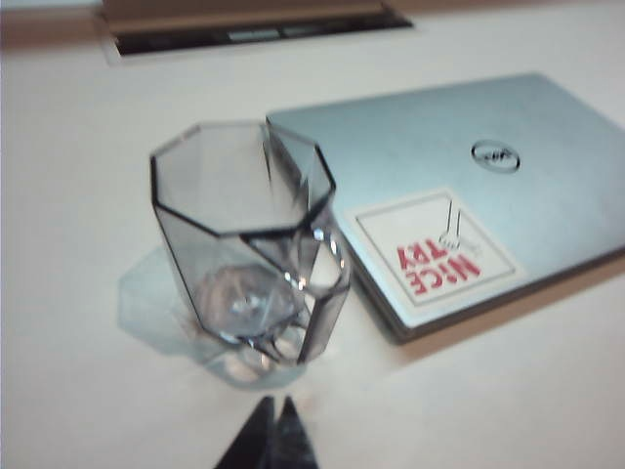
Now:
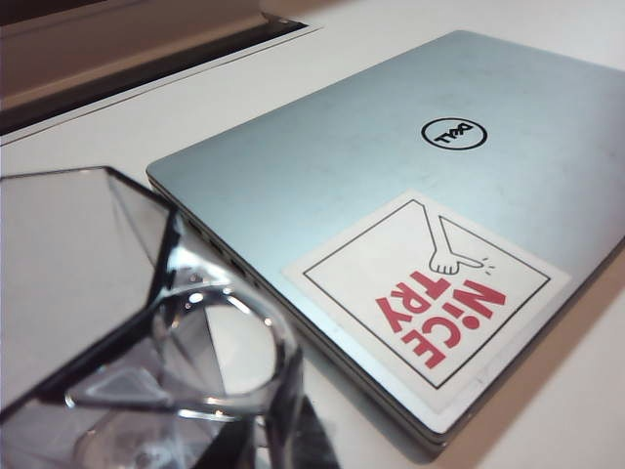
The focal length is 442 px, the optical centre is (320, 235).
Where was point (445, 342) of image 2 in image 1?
[431, 284]
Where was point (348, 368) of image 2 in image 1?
[366, 281]
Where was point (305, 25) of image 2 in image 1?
[411, 25]
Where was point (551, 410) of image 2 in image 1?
[481, 345]
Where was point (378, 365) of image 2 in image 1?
[385, 283]
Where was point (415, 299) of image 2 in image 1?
[422, 255]
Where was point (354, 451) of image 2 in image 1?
[355, 326]
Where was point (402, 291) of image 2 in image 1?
[415, 248]
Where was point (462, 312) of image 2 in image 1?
[448, 271]
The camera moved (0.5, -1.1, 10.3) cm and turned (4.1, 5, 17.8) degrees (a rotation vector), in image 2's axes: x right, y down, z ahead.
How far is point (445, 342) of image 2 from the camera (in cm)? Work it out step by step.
Same point in image 1: (431, 284)
Lens distortion: small
Without the rotation = (431, 284) rotated by (-4.1, -5, -17.8) degrees = (406, 284)
Shift in y = 284 − 342 = -58 px
Pixels from centre = 284 − 235 = 49 px
Depth = (focal length × move down − pixels from centre × move ahead) ÷ shift = (442 × (-1.1) − 49 × 10.3) ÷ (-58) = (-486.2 − 504.7) ÷ (-58) = -990.9 ÷ (-58) = 17.1 cm
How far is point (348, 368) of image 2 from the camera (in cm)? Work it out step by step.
Same point in image 1: (366, 281)
Lens distortion: small
Without the rotation = (366, 281) rotated by (-4.1, -5, -17.8) degrees = (345, 302)
Shift in y = 302 − 368 = -66 px
Pixels from centre = 302 − 235 = 67 px
Depth = (focal length × move down − pixels from centre × move ahead) ÷ shift = (442 × (-1.1) − 67 × 10.3) ÷ (-66) = (-486.2 − 690.1) ÷ (-66) = -1176.3 ÷ (-66) = 17.8 cm
